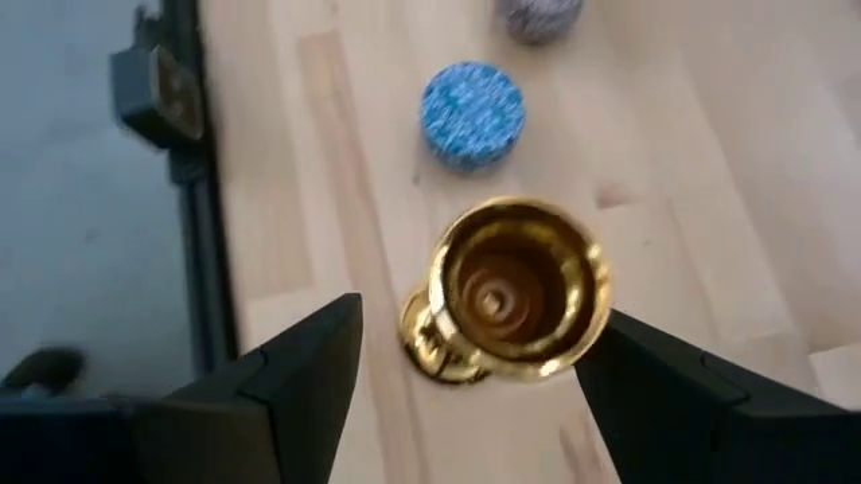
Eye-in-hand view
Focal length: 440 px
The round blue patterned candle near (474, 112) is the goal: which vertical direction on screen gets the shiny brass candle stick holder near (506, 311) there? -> Up
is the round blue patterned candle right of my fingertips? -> Yes
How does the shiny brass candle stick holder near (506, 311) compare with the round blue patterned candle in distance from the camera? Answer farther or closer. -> Closer
